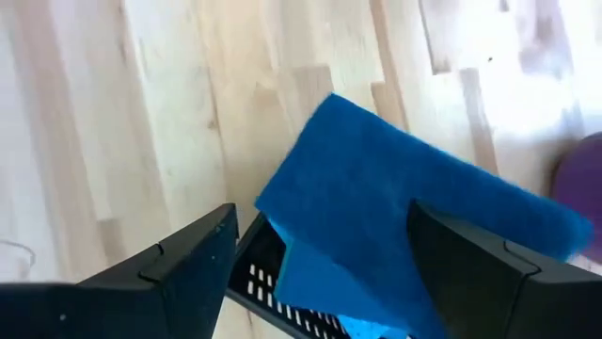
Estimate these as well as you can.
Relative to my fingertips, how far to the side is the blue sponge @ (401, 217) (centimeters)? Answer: About 2 cm to the right, I think.
